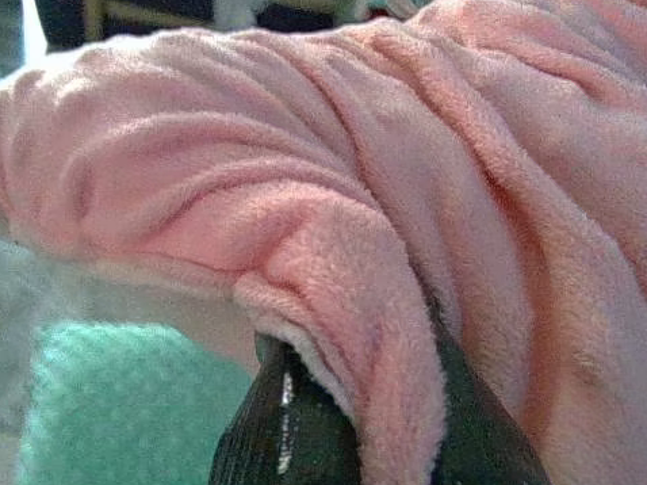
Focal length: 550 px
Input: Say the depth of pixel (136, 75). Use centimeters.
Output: Around 11.6 cm
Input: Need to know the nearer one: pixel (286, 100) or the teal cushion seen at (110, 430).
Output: Pixel (286, 100)
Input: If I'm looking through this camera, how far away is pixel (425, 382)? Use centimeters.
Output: Around 6.1 cm
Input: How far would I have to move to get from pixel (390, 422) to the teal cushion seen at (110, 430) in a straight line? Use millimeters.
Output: Around 518 mm
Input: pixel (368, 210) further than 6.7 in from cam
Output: Nope
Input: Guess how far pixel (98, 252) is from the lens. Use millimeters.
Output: Around 106 mm
